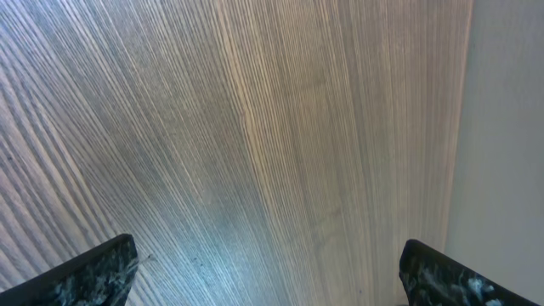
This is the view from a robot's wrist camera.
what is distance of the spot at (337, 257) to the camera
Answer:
38.2 centimetres
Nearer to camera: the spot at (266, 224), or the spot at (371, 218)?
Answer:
the spot at (266, 224)
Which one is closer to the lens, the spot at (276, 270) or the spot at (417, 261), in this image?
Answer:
the spot at (417, 261)
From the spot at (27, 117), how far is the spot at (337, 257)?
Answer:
36.3 centimetres
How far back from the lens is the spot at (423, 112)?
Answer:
39.2 centimetres
